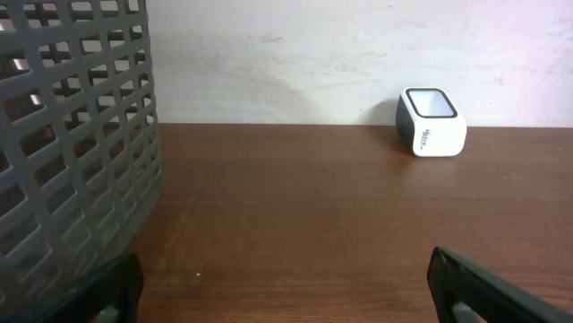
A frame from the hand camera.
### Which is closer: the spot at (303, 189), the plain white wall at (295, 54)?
The spot at (303, 189).

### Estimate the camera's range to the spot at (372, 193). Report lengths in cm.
Approximately 41.5 cm.

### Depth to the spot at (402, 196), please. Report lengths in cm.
Approximately 41.1 cm.

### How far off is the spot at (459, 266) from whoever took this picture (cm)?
Approximately 7.9 cm.

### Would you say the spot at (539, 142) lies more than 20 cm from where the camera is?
Yes.

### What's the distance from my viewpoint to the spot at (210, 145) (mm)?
Approximately 539 mm.

